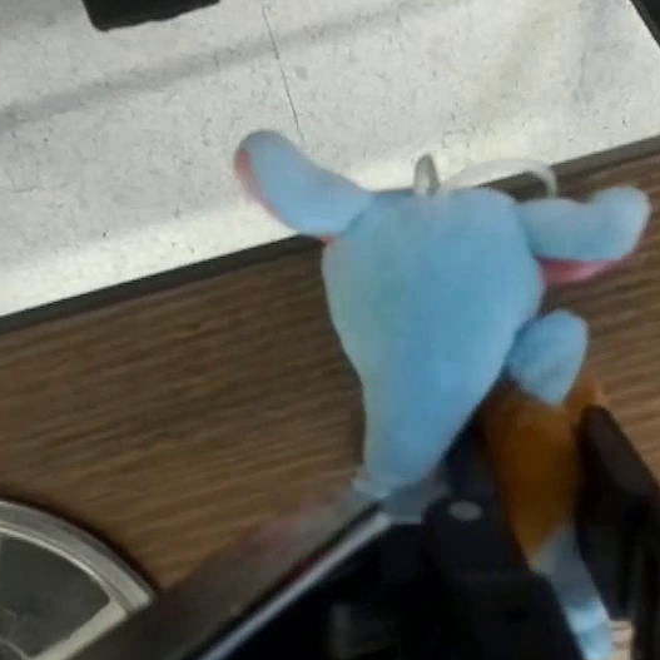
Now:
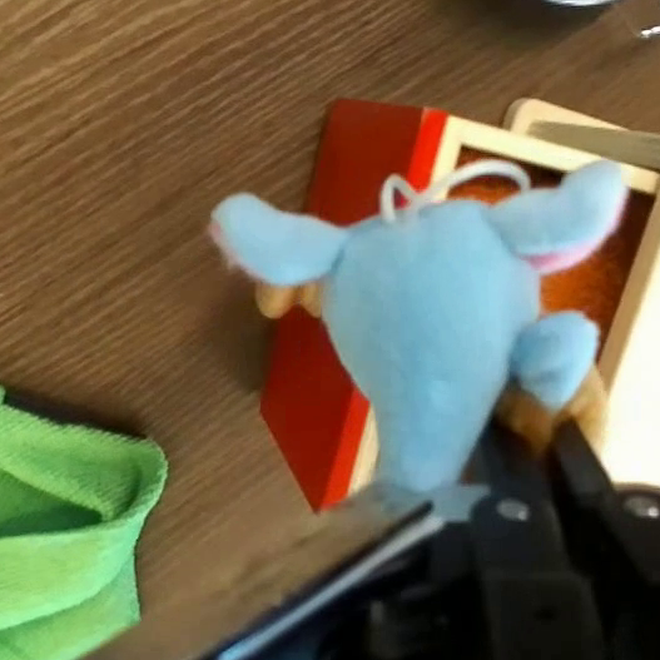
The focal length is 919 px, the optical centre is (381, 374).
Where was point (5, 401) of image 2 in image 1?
out of view
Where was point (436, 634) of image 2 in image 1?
on the gripper
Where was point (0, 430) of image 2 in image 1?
out of view
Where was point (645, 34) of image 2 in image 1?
out of view
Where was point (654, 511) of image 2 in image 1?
on the gripper
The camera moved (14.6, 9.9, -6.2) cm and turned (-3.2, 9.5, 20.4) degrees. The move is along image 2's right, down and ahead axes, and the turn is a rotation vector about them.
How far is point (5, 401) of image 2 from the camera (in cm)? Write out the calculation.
In image 1: out of view, so can't triangulate
Depth: about 30.4 cm
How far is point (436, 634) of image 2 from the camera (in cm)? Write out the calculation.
In image 1: it moves with the camera, so can't triangulate
Depth: about 12.0 cm
